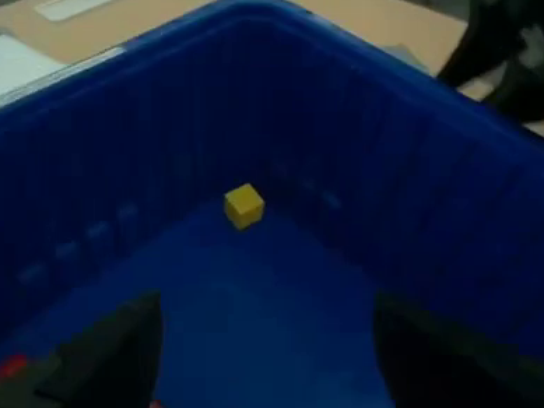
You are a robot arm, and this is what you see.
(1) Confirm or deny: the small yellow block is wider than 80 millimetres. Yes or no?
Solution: no
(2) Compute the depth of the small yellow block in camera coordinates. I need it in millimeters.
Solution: around 464 millimetres
